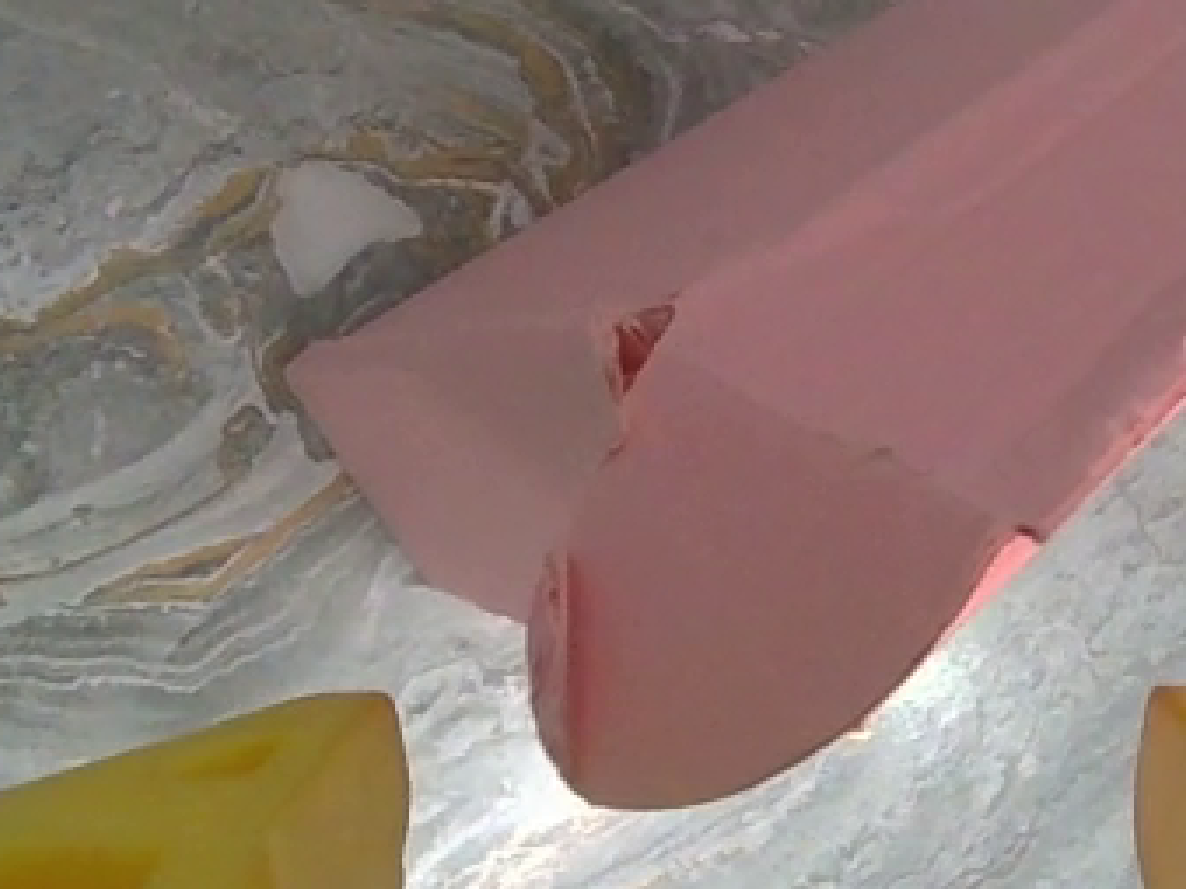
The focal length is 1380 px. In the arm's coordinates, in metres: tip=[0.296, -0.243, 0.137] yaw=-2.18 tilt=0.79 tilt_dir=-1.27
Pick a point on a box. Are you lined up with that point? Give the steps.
Box: pixel (1086, 148)
Spot straight below the gripper: (767, 770)
Gap right in the image ~ 0.034 m
Gap up in the image ~ 0.047 m
Image right, in the arm's axes = (cos(yaw), sin(yaw)) = (cos(-2.18), sin(-2.18)) = (-0.572, -0.820)
Image up, in the arm's axes = (-sin(yaw), cos(yaw)) = (0.820, -0.572)
Move = gap right * image right + gap up * image up = 0.034 * (-0.572, -0.820) + 0.047 * (0.820, -0.572) = (0.019, -0.055) m
New position = tip + move = (0.296, -0.243) + (0.019, -0.055) = (0.315, -0.298) m
Length of the move = sqrt(0.019**2 + (-0.055)**2) = 0.058 m
Lined up (within 0.02 m)? 0.058 >= 0.02, so no
